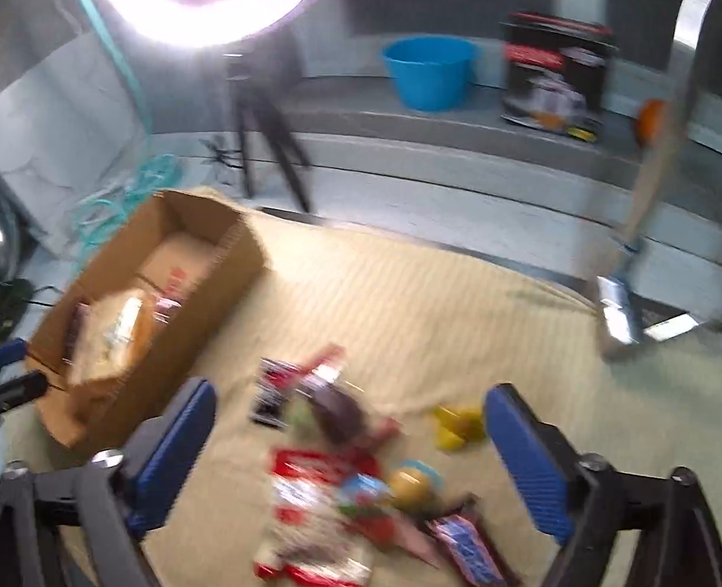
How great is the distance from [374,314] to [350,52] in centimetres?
40.5

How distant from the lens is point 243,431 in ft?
0.847

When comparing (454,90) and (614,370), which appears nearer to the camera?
(614,370)

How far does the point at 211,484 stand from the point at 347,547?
114mm

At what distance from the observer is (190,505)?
0.226 meters

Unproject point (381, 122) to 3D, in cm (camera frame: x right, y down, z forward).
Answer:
(2.6, -20.6, 41.0)

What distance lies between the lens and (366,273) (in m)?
0.329

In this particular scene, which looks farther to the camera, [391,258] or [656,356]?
[391,258]

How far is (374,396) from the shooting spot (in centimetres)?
25.8

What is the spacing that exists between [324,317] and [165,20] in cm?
34.4

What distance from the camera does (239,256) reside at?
30.0 centimetres

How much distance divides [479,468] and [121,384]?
0.261 metres

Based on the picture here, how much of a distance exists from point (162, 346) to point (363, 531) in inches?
7.84

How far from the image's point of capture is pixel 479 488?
0.682ft

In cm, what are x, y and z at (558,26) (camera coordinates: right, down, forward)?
(19.8, -25.9, 24.9)

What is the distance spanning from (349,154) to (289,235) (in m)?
0.156

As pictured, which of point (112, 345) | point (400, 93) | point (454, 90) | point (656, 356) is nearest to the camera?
point (656, 356)

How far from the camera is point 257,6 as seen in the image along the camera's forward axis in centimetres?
24.4

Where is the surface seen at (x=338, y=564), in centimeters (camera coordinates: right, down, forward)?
(-1.3, 17.5, 18.9)

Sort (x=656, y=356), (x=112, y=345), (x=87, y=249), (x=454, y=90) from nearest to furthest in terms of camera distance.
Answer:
1. (x=656, y=356)
2. (x=112, y=345)
3. (x=454, y=90)
4. (x=87, y=249)

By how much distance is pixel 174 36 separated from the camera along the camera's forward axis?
272 mm

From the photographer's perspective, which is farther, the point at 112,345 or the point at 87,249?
the point at 87,249

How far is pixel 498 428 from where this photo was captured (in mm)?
97
